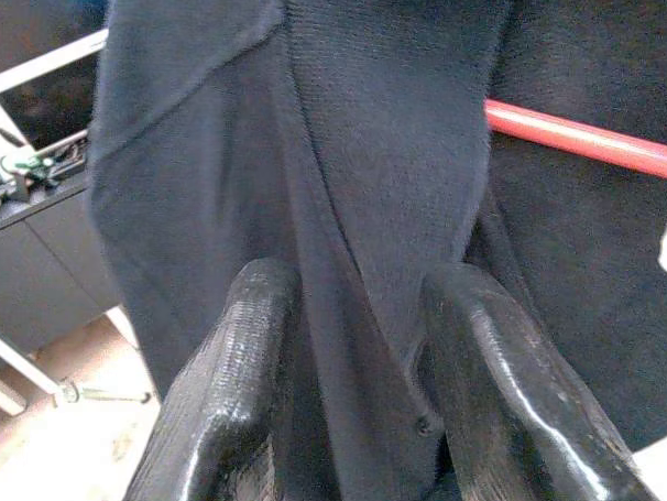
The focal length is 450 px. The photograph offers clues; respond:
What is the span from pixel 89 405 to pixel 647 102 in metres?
1.269

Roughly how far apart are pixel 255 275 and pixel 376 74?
68 mm

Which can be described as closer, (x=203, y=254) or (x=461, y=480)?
(x=461, y=480)

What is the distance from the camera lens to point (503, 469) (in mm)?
60

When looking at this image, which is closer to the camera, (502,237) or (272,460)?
(272,460)

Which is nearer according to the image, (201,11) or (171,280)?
(201,11)

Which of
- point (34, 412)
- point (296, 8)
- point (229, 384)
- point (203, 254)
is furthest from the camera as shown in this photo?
point (34, 412)

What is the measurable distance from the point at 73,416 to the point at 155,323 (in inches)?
45.24

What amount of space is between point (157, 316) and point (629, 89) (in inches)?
6.80

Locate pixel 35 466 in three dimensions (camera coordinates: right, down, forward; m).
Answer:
(-0.684, 0.496, 1.006)

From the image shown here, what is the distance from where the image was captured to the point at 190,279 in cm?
16.1

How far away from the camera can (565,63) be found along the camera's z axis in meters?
0.125

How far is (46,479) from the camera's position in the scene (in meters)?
0.974

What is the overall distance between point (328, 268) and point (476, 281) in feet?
0.202

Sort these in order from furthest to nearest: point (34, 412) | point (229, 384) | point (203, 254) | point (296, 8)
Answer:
point (34, 412), point (203, 254), point (296, 8), point (229, 384)

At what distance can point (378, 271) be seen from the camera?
5.21 inches

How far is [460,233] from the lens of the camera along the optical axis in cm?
12.5

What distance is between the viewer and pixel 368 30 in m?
0.116

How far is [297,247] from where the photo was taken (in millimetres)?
140

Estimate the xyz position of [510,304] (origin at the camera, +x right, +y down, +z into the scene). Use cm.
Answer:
(2.9, 0.9, 7.4)

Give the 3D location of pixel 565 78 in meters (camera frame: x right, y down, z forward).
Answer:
(0.066, -0.049, 0.127)

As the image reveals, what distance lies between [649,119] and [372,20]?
8.7 centimetres

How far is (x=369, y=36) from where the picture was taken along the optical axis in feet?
0.383
